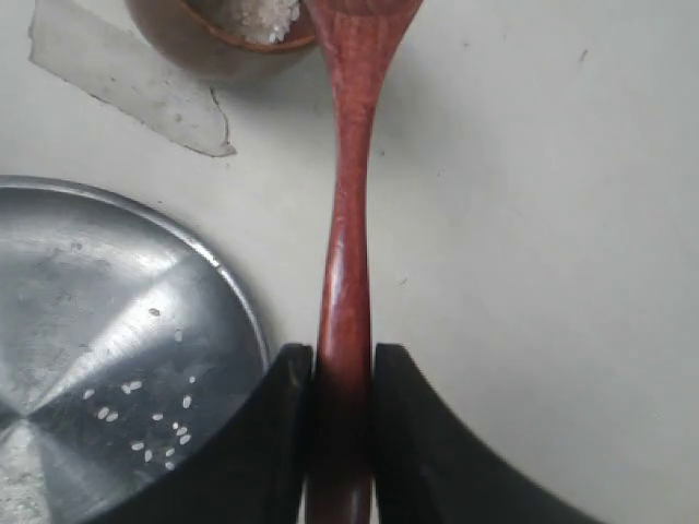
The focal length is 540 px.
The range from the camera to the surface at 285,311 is 26.5 cm.
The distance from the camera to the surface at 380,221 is 27.8 cm.
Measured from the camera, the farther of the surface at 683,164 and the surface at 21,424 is the surface at 683,164.
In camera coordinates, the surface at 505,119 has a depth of 29.9 cm.
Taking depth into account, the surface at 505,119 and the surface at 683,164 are 15.5 cm apart.
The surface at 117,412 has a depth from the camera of 23.8 cm.
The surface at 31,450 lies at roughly 22.7 cm from the camera.
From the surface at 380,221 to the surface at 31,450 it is 18.5 cm.
